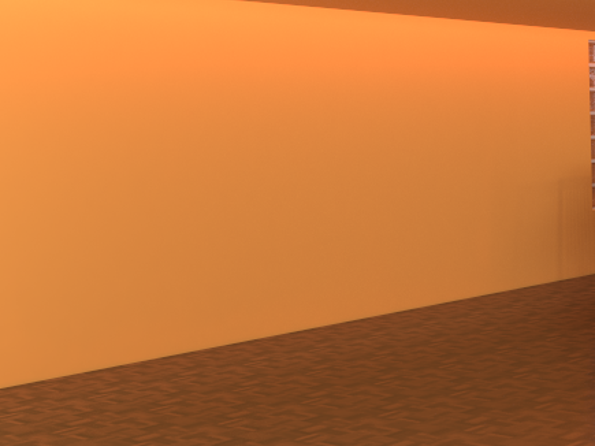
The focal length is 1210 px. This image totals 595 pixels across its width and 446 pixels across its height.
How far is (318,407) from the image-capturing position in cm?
479

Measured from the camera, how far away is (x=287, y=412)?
472 centimetres

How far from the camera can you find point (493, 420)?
4.38m

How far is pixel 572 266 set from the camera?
853cm

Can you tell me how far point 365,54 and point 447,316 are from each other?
1.59m

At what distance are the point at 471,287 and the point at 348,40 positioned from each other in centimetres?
187

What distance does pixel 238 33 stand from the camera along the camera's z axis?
6.38 m

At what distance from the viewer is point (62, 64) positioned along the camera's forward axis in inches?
224

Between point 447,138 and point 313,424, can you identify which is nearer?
point 313,424

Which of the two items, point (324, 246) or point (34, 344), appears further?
point (324, 246)

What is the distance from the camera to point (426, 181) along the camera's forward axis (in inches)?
292

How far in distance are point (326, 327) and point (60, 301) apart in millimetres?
1648

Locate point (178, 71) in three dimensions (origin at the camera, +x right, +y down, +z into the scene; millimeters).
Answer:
(-582, -750, 6122)

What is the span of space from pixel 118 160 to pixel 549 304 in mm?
2849

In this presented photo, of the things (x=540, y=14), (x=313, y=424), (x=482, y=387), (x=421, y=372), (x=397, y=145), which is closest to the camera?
(x=313, y=424)

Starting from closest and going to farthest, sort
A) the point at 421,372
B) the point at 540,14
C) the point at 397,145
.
the point at 421,372 → the point at 540,14 → the point at 397,145

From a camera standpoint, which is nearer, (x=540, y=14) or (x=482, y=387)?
(x=482, y=387)

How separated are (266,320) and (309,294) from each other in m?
0.34

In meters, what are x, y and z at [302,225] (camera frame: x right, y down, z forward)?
(0.03, 0.01, 6.72)

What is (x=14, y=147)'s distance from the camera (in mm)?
5531

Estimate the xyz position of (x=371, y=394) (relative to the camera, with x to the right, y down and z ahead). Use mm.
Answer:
(302, 698, 4958)

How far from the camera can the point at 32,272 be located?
18.4 feet

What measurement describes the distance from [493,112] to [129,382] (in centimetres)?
341
